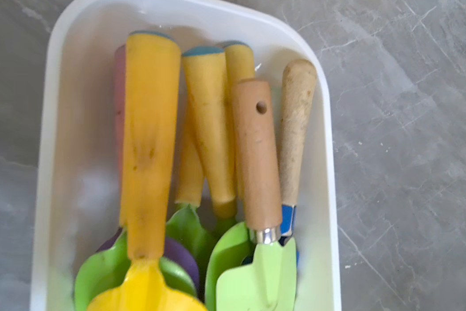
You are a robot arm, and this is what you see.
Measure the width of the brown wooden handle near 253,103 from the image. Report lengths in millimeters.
21 mm
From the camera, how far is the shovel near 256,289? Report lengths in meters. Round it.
0.18 m
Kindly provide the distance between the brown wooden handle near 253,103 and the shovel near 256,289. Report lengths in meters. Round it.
0.10 m
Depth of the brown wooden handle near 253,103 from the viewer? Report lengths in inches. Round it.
6 in
